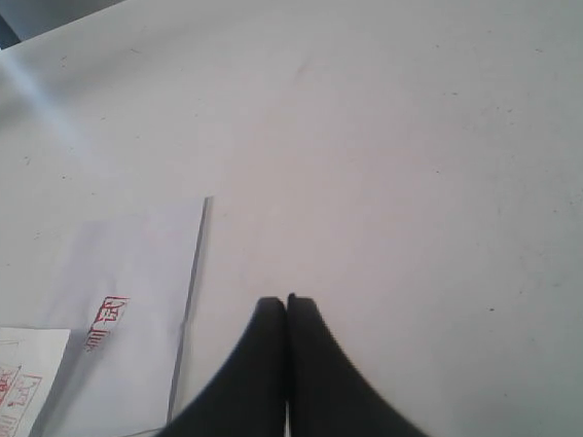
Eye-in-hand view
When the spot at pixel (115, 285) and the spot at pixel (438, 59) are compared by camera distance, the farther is the spot at pixel (438, 59).
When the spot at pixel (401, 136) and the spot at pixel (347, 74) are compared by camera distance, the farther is the spot at pixel (347, 74).
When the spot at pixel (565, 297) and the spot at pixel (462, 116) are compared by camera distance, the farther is the spot at pixel (462, 116).
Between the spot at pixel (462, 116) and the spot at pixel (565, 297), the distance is 14.1 cm.
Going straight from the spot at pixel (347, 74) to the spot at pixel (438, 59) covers 7.0 cm.
